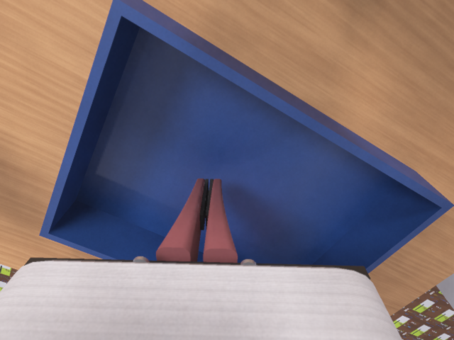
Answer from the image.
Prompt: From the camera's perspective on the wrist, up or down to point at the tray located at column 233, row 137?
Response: The gripper should go up.

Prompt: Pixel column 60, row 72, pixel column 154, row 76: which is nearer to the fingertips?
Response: Nearer: pixel column 154, row 76

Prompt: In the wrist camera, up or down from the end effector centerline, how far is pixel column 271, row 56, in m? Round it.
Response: Move 0.06 meters up.

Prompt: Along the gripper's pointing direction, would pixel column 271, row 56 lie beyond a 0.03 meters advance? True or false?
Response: false

